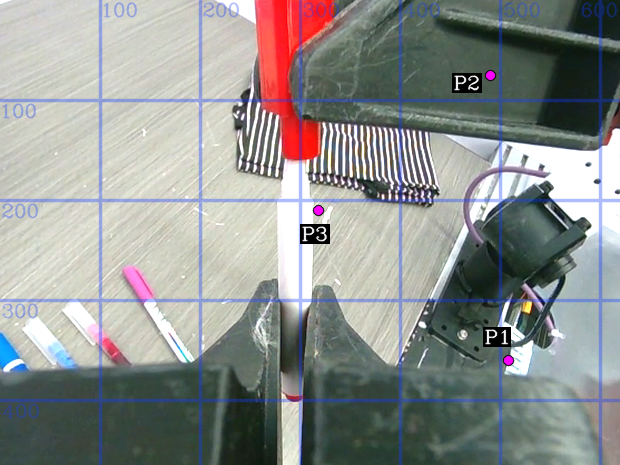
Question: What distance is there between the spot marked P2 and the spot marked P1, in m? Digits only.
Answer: 0.444

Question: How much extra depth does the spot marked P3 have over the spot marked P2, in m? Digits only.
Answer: 0.429

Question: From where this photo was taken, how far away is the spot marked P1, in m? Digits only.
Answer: 0.474

